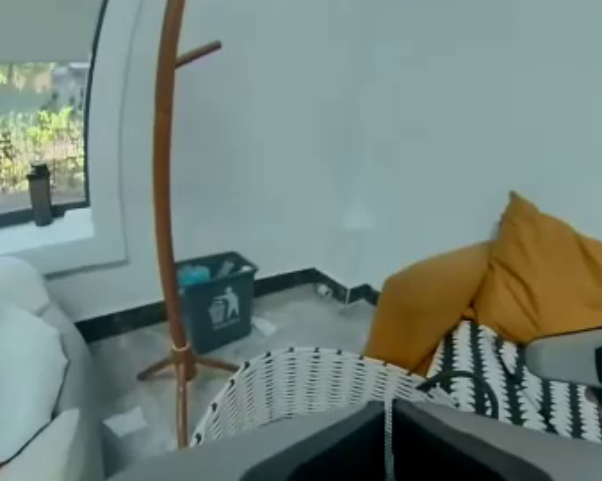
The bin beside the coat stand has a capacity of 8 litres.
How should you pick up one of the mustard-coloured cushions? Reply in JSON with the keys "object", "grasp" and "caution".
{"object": "mustard-coloured cushion", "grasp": "pinch a corner or a fold of the fabric and lift slowly", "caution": "avoid catching the dark cable nearby"}
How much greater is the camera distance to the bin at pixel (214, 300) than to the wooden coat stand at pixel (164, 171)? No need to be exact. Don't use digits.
Thirty-seven centimetres
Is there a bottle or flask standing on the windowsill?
Yes, a dark one is standing there.
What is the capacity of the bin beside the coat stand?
8 litres
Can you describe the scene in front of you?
I see the corner of a room with pale walls, a window on the left and a wooden coat stand next to a dark bin. A white woven basket sits in front, with mustard-coloured cushions and a black-and-white patterned fabric on the right. Part of a pale, padded seat is visible on the left.
